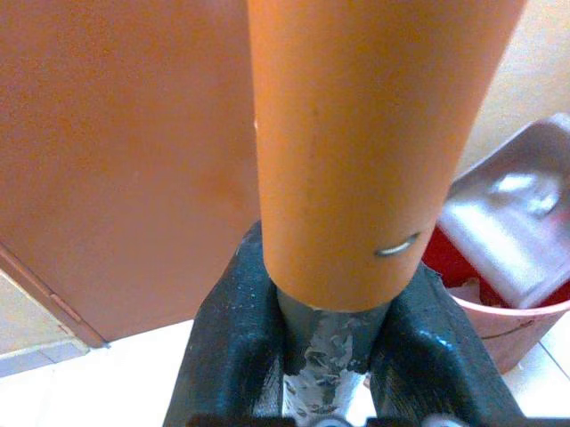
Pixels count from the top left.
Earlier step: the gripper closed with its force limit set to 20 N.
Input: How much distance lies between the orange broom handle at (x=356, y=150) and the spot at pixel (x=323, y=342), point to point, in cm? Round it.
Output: 4
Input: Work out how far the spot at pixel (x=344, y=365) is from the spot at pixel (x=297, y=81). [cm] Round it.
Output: 5
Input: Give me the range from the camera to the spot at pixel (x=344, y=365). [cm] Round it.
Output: 7
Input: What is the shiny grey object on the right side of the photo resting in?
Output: The shiny grey object is resting in a red bucket-like container.
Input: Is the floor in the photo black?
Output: No, the floor is not black.
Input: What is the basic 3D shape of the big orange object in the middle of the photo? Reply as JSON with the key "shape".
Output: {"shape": "cylinder"}
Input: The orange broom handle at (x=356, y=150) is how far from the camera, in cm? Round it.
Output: 5
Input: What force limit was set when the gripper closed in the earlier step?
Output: 20 N
